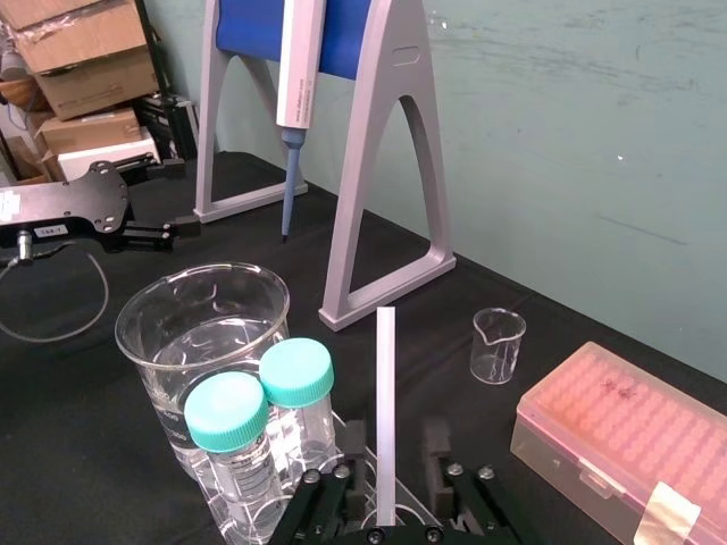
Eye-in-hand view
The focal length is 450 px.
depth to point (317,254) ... 51.7 cm
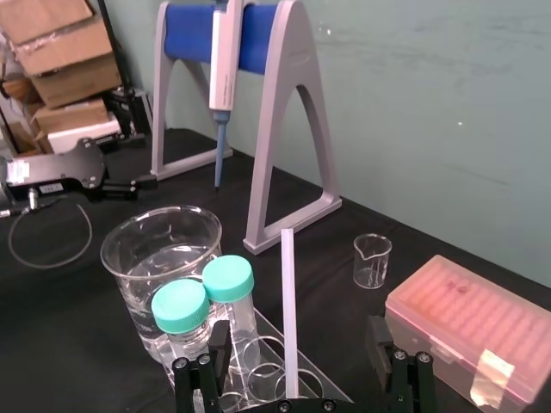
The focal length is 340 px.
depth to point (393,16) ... 62.1 cm
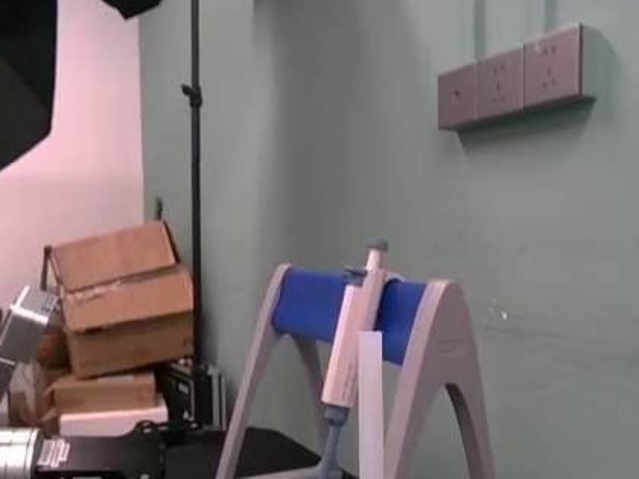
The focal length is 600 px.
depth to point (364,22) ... 120.9 cm
